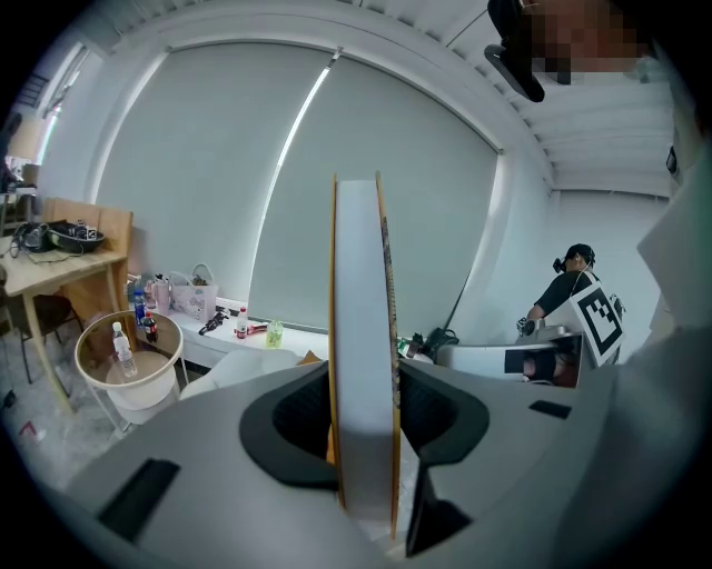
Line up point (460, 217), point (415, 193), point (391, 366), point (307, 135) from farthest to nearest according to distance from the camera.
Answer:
1. point (460, 217)
2. point (415, 193)
3. point (307, 135)
4. point (391, 366)

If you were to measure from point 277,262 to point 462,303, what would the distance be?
1718 millimetres

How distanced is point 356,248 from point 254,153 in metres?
1.27

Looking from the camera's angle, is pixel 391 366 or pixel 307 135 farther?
pixel 307 135

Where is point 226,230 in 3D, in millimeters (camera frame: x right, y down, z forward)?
(-871, -340, 925)

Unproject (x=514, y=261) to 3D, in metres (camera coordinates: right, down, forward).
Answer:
(1.477, -0.189, 1.243)

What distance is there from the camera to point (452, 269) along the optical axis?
4.724 feet

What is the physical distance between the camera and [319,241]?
105.2cm

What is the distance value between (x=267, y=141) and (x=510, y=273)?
7.252 ft

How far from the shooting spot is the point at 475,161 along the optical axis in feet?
4.01

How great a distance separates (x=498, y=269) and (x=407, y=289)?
0.92m

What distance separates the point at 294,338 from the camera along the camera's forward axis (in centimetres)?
115.1

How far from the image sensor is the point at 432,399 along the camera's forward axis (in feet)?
0.20

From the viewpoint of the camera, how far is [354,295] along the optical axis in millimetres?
86

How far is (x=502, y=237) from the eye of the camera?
128.0cm

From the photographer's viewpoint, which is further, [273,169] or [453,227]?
[453,227]

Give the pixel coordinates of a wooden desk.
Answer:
[66, 262]

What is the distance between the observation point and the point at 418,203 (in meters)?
1.18

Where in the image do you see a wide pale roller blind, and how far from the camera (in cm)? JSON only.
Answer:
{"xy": [223, 189], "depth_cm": 83.3}
